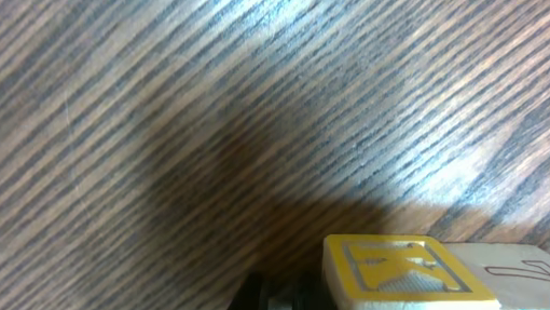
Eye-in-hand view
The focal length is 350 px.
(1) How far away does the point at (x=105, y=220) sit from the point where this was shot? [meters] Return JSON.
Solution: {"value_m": 0.091}
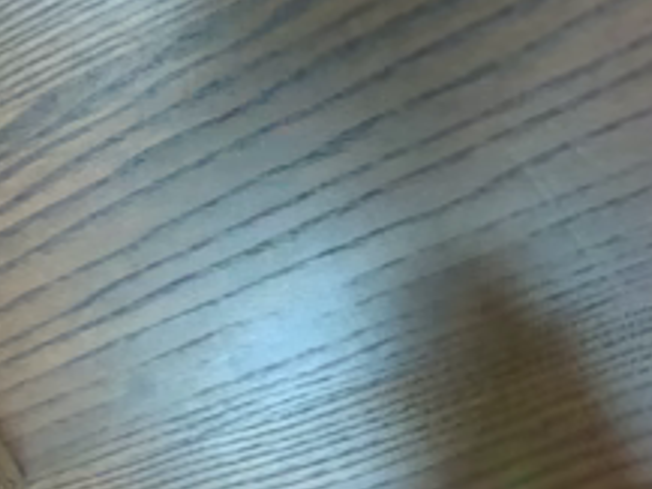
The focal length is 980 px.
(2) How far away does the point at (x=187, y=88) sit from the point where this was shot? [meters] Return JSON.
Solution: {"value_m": 0.259}
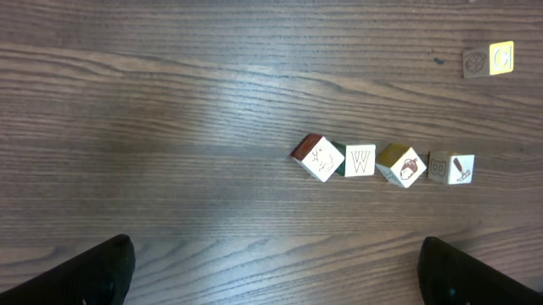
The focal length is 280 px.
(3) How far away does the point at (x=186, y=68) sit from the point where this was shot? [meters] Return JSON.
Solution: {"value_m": 0.233}
